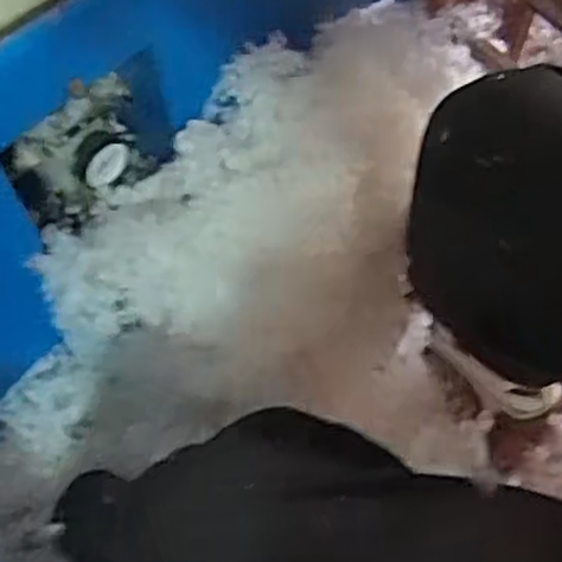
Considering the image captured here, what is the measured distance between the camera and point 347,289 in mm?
743

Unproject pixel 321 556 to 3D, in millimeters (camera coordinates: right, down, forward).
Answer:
(22, 136, 456)

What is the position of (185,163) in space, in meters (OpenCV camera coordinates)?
(-0.082, -0.104, 0.733)

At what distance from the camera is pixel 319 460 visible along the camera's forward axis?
0.496m

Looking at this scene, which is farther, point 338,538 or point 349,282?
point 349,282

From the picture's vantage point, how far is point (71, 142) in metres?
0.733

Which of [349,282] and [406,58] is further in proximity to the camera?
[406,58]

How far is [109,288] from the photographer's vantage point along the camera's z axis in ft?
2.405

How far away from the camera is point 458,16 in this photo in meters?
0.874

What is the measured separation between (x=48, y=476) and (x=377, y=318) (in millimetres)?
359

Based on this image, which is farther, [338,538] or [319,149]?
[319,149]

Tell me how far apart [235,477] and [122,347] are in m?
0.340

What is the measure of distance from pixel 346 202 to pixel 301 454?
26.9cm

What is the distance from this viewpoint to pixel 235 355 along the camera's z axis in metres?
0.733

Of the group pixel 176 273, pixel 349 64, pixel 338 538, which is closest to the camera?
pixel 338 538

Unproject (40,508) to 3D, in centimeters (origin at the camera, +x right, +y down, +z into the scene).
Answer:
(-23.0, 21.3, 89.2)

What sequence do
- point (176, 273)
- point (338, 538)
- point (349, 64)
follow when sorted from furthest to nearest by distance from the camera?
point (349, 64) → point (176, 273) → point (338, 538)

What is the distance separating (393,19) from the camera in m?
0.854

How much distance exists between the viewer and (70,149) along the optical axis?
0.735 m

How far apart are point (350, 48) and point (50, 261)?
1.125 feet

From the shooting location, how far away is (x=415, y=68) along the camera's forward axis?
83.6cm

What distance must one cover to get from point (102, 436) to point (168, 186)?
0.268 metres

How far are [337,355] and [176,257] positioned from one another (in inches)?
6.95
